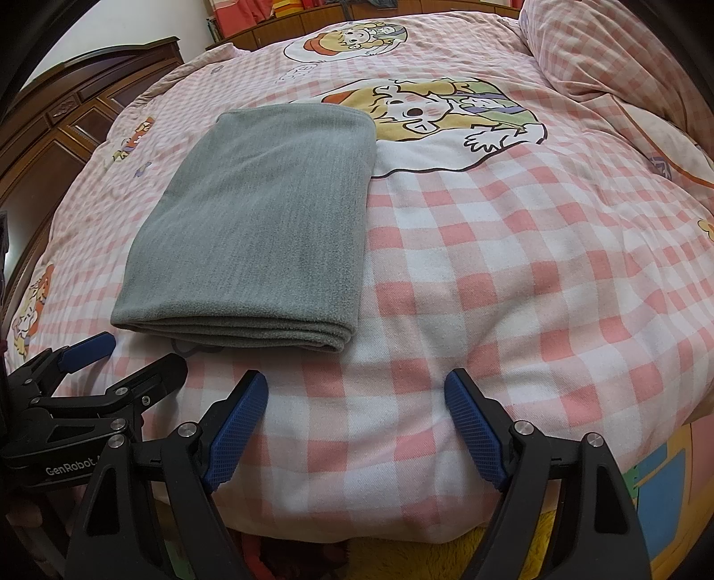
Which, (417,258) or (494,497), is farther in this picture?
(417,258)

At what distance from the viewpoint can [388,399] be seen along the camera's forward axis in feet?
0.333

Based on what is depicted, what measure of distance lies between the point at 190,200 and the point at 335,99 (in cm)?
24.5

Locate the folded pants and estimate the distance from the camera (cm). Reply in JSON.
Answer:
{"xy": [263, 223], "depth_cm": 11.6}

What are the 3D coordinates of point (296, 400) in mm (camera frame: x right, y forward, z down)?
(-25, 107, 42)

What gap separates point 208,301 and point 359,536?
11.5 cm

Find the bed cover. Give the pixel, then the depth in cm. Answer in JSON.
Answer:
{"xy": [513, 290], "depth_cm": 11.0}

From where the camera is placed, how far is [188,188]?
0.156 m

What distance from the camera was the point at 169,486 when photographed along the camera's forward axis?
0.045 metres

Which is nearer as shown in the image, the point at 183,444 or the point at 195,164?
the point at 183,444

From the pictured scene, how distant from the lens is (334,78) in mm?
338

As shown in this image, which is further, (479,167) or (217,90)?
(217,90)

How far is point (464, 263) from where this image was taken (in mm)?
120

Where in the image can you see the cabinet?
(67, 130)

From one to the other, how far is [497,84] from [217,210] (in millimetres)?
366

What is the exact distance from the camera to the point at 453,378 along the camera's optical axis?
3.85 inches

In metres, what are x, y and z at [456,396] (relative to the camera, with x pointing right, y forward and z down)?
(0.037, 0.093, 0.036)

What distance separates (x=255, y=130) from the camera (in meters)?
0.166

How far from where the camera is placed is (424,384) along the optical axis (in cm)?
10.3

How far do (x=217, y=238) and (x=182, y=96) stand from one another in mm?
893
